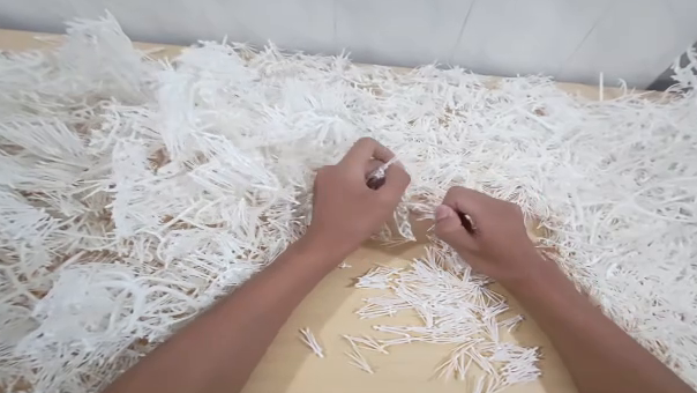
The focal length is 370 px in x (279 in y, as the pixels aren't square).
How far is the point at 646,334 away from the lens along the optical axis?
280mm

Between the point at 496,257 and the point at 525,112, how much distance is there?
0.254 m

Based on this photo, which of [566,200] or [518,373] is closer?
[518,373]

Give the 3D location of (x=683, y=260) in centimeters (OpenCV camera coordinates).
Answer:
(30.6, 7.4, 29.9)

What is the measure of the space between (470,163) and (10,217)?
1.287 ft

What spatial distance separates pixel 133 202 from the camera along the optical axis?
10.85 inches

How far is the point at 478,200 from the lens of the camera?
27.2 cm

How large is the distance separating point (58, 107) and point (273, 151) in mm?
175

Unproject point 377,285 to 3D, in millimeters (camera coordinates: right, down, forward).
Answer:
(26, 104, 310)

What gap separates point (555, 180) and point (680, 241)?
0.134 m

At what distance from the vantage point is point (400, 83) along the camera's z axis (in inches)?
18.95

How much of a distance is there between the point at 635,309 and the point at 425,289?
7.68 inches

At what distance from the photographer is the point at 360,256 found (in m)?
0.329

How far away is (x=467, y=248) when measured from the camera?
0.274 m

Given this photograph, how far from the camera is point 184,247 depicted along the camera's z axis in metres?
0.307

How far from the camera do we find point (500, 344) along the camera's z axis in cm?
27.6

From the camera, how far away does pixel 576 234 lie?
32.8cm

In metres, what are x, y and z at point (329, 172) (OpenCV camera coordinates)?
(-0.013, -0.023, 0.296)

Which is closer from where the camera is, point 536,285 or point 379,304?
point 536,285

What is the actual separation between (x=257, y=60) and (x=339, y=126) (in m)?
0.192

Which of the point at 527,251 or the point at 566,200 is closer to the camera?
the point at 527,251
